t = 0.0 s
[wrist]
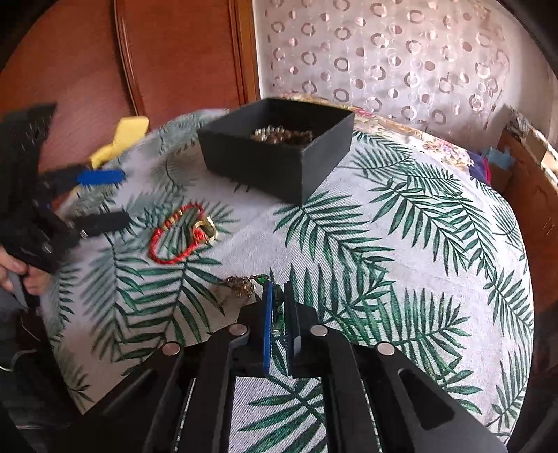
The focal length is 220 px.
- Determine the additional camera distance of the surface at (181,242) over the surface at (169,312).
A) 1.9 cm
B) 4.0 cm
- B
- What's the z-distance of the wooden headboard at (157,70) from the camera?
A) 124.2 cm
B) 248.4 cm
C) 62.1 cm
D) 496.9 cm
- C
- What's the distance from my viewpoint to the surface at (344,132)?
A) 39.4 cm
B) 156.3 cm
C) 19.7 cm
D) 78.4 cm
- C
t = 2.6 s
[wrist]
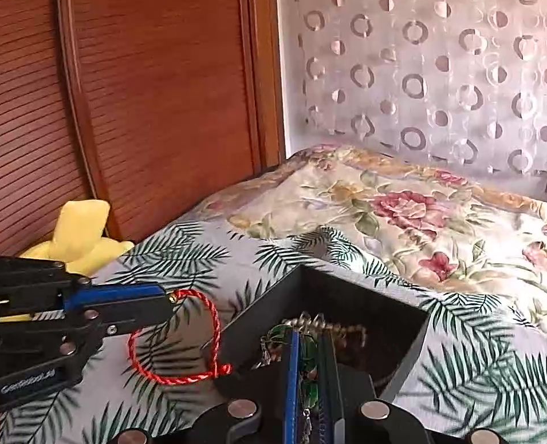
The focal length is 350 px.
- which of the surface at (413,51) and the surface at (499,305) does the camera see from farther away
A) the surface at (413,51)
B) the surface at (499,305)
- A
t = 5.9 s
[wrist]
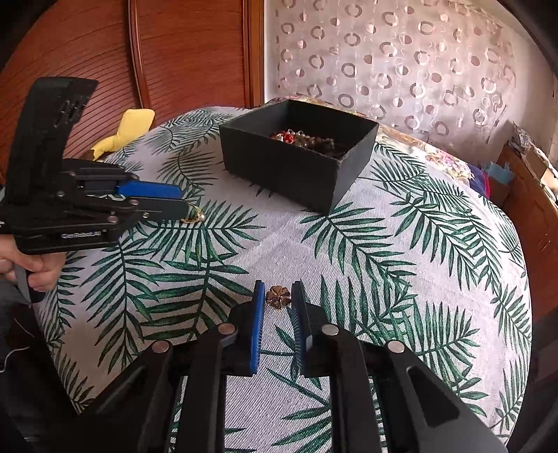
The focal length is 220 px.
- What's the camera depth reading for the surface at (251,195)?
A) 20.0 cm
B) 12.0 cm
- A
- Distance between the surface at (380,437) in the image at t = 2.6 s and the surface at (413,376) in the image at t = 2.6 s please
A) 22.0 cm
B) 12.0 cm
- A
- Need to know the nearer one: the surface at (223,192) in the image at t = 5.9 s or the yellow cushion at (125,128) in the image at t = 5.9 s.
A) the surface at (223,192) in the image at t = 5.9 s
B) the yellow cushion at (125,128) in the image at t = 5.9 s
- A
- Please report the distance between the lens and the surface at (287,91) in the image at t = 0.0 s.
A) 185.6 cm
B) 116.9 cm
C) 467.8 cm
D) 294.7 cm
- A
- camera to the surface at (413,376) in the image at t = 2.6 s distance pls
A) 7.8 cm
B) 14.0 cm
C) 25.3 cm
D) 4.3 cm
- C
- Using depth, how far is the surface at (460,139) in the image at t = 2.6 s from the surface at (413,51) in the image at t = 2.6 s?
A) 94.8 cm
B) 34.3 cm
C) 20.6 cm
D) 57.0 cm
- D
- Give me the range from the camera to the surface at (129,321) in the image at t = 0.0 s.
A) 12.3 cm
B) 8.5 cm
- A
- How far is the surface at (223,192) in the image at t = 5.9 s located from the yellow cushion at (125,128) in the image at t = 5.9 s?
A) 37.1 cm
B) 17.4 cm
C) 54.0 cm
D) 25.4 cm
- C
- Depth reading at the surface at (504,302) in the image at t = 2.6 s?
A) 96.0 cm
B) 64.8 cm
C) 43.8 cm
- B
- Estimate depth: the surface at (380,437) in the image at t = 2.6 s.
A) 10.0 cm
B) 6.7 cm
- B
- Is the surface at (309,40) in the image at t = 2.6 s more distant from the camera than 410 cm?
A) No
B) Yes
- A
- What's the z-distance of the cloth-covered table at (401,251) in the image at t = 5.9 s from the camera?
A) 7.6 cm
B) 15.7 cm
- B
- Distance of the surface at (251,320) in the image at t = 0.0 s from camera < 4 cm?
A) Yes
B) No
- B
